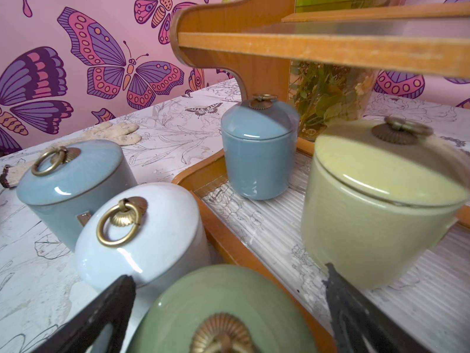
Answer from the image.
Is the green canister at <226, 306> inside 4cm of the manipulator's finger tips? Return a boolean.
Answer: True
